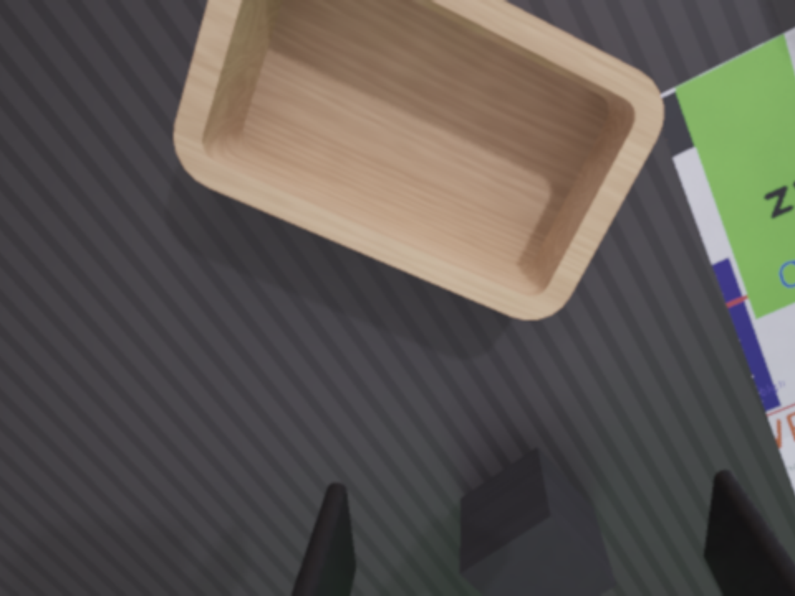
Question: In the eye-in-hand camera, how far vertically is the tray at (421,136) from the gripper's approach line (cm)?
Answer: 6.5 cm up

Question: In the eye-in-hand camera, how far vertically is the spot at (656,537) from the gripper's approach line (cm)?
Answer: 9.6 cm down

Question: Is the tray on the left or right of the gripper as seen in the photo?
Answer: Left

